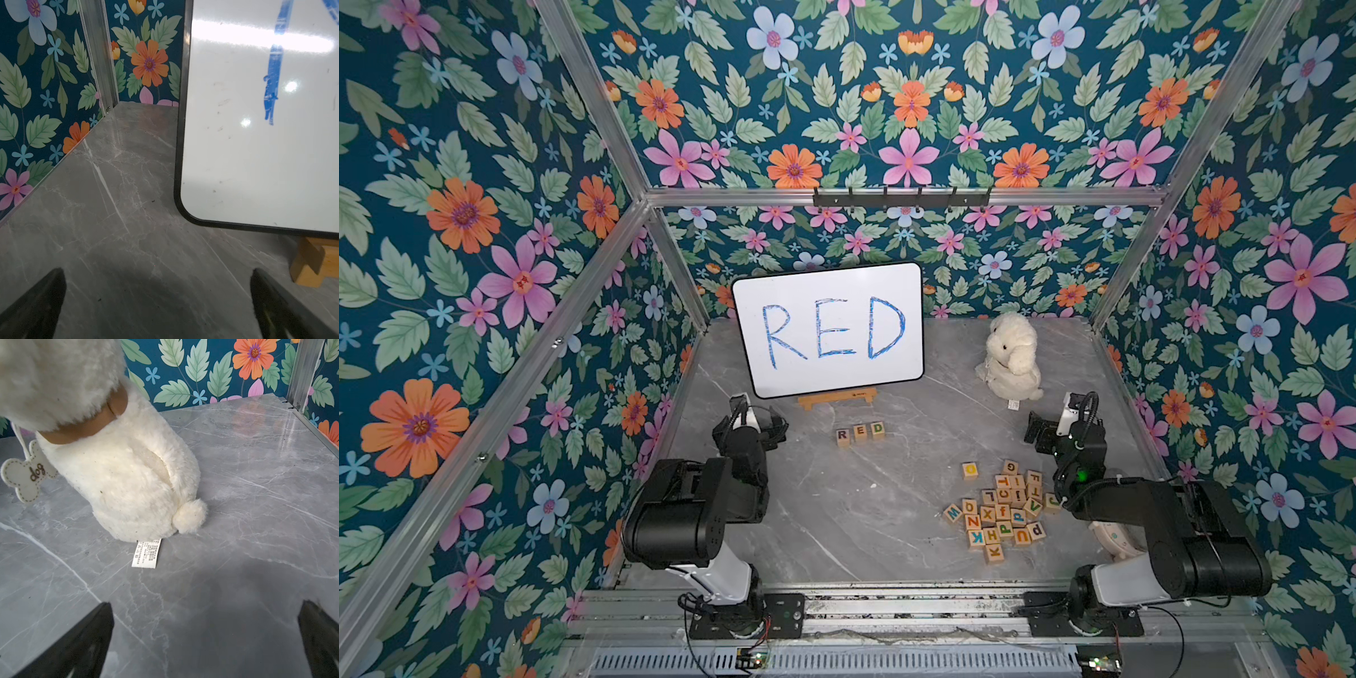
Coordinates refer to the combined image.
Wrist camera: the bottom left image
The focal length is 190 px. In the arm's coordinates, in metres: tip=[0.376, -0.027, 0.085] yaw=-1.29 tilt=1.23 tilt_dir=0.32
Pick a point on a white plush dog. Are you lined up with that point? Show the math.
White plush dog: pixel (111, 471)
Where the gripper would land if lowered vertically: (206, 645)
Offset right in the image ≈ -0.064 m
Offset up in the image ≈ 0.085 m
Image right, in the arm's axes = (cos(yaw), sin(yaw)) = (cos(-1.29), sin(-1.29)) = (0.277, -0.961)
Image up, in the arm's axes = (-sin(yaw), cos(yaw)) = (0.961, 0.277)
Move = offset right × image right + offset up × image up = -0.064 × (0.277, -0.961) + 0.085 × (0.961, 0.277) = (0.064, 0.085) m
Target = tip + move = (0.376, -0.027) + (0.064, 0.085) = (0.440, 0.058) m
Length of the move = √(0.064² + 0.085²) = 0.106 m
Lined up (within 0.02 m)? 0.106 ≥ 0.02, so no
